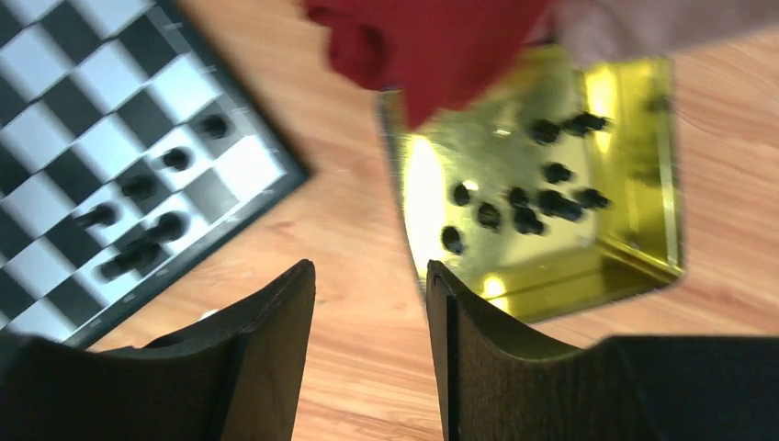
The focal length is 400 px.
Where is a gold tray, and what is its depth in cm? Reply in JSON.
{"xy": [602, 259], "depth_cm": 30.4}
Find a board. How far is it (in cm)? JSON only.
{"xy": [141, 144], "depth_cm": 25.6}
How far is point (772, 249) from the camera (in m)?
0.313
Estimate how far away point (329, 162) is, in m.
0.281
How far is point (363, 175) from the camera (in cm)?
28.5
